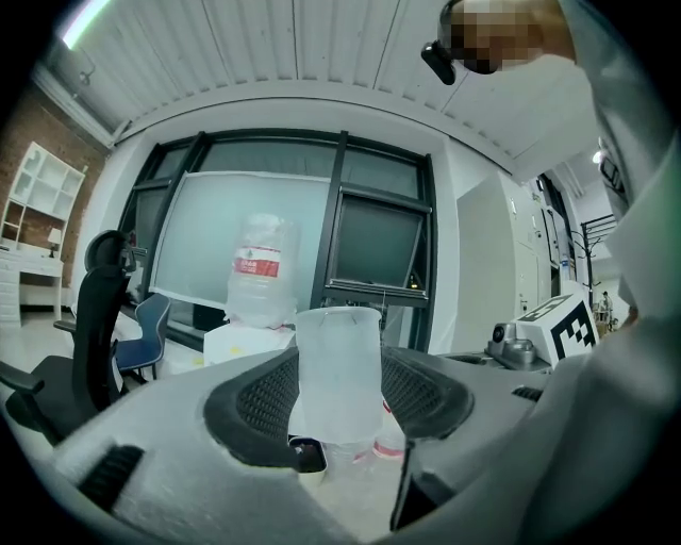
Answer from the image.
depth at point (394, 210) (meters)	1.367
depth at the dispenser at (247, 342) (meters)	0.470
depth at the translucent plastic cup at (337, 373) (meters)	0.087
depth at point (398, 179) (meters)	1.523
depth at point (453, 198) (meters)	1.064
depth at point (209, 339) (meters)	0.449
